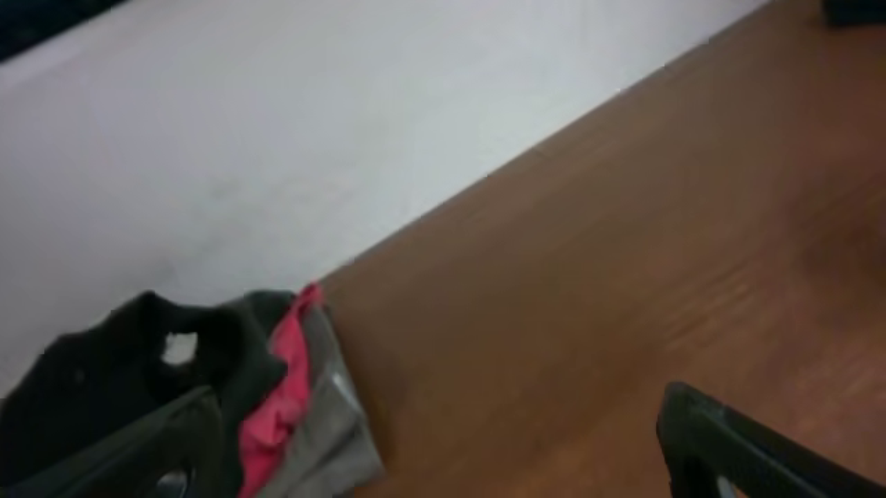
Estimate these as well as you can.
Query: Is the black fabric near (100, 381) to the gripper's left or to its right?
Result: Left!
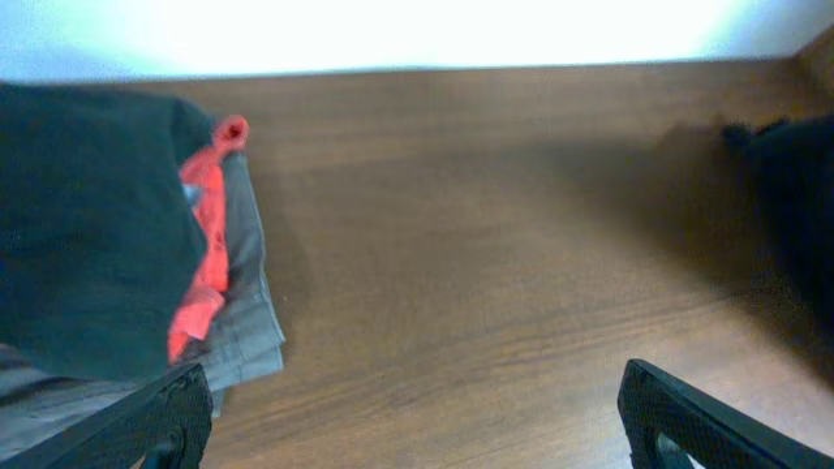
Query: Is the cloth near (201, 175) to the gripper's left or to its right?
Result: Left!
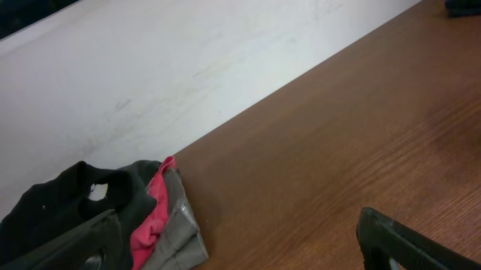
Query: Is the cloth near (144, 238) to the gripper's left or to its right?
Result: Left!
